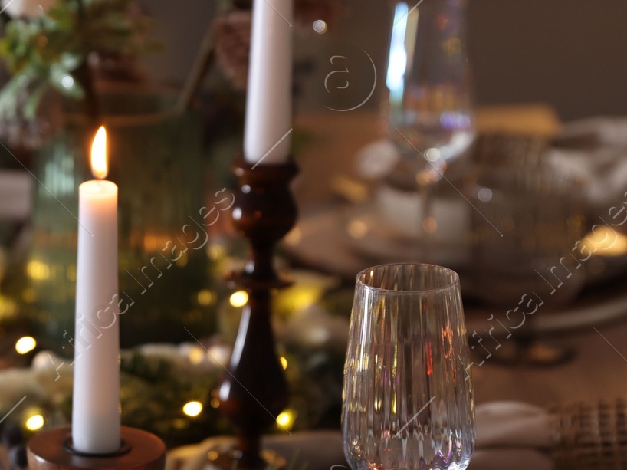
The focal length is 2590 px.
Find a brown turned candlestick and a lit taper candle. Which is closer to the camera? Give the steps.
Brown turned candlestick: pixel (256, 319), depth: about 130.7 cm
Lit taper candle: pixel (98, 310), depth: about 112.1 cm
Depths: 112.1 < 130.7
Answer: lit taper candle
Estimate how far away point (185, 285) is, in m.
1.52
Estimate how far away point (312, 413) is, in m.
1.42
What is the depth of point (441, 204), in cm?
169.0
